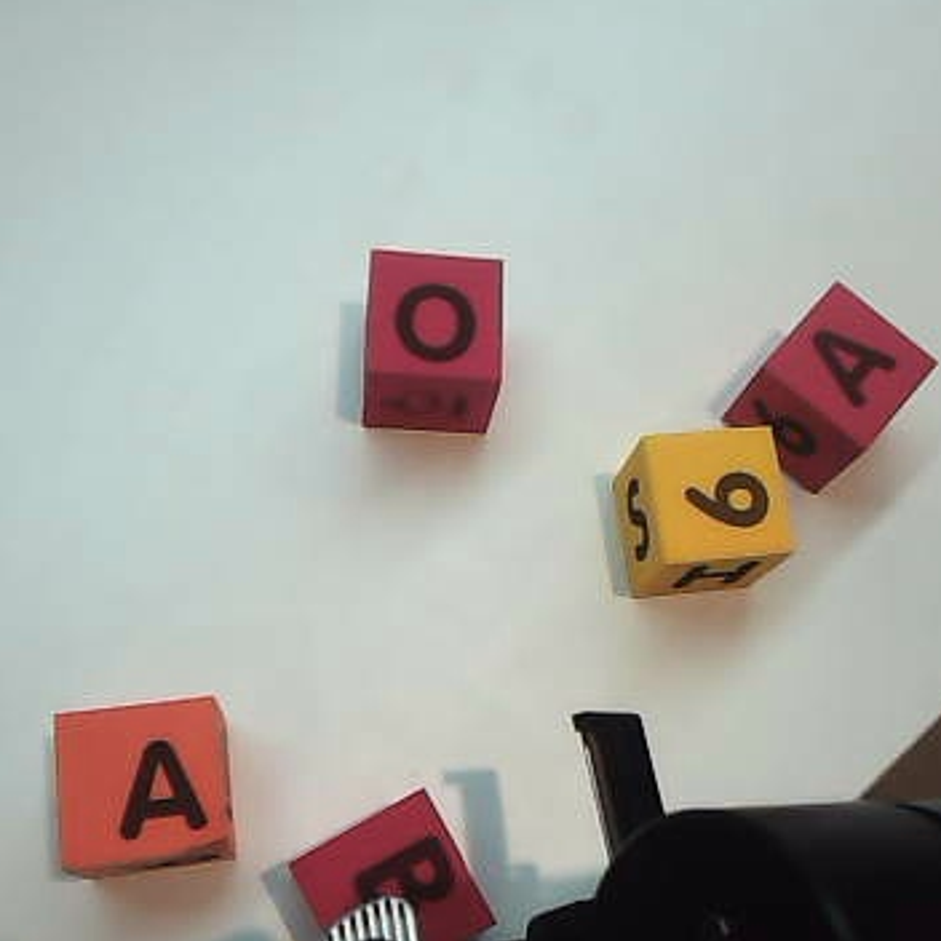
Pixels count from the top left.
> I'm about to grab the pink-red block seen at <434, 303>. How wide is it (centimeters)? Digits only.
4.9
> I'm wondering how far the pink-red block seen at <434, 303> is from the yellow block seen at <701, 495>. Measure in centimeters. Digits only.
12.2
